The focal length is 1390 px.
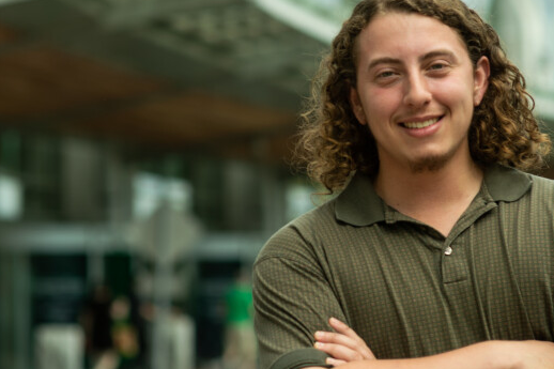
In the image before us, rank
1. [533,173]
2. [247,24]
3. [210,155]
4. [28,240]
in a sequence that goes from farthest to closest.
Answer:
[210,155] → [28,240] → [247,24] → [533,173]

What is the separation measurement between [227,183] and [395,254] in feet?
97.1

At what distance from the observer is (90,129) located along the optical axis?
26033 millimetres

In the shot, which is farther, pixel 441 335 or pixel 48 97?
pixel 48 97

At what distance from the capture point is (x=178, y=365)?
71.3 feet

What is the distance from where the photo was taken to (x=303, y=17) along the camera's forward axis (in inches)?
748

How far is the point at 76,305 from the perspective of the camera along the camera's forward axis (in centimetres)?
2690

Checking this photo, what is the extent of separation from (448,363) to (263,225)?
29702 mm

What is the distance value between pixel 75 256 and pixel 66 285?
0.57 meters

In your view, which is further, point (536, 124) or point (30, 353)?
point (30, 353)

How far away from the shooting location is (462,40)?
9.14 feet

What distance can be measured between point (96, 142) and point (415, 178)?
1031 inches

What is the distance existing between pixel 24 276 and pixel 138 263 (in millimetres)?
2902

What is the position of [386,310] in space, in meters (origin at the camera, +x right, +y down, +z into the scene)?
(0.21, 0.24, 2.71)

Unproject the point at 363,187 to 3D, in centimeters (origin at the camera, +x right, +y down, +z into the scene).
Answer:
(18, 1, 286)

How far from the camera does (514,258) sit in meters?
2.67

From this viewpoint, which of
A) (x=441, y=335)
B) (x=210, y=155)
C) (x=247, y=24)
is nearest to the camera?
(x=441, y=335)

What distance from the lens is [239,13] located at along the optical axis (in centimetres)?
1829

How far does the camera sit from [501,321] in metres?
2.69

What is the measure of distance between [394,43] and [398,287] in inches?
18.7

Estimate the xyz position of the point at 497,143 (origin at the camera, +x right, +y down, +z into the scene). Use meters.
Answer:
(0.46, -0.08, 2.87)

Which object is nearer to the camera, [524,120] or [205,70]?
[524,120]

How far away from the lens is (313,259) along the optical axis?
2.78 m
